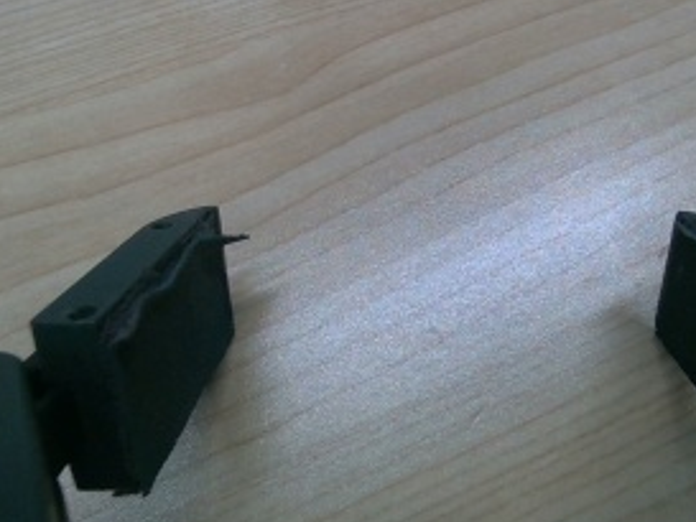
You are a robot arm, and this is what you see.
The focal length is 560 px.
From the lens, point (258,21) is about 13.8 cm away.
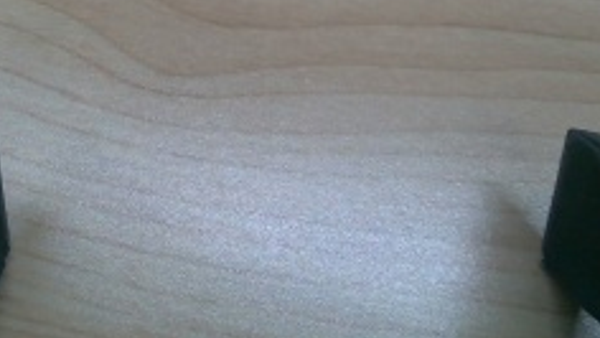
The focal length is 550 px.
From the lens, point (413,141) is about 11.0 cm away.
